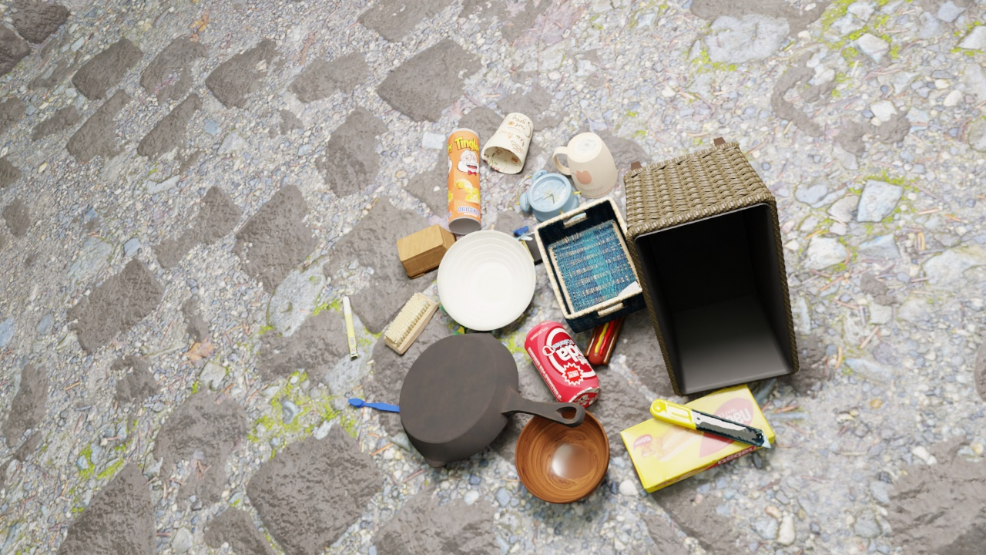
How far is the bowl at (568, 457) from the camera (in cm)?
107.6
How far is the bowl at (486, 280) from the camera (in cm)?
125.3
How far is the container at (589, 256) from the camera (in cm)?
115.6
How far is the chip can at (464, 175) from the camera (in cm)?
138.5
